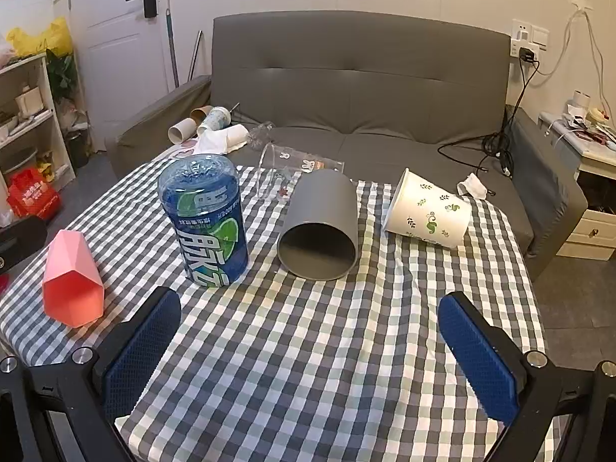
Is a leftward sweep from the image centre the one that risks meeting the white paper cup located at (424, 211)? no
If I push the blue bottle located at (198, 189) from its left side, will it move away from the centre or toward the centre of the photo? toward the centre
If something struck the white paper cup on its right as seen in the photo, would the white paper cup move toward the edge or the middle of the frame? the middle
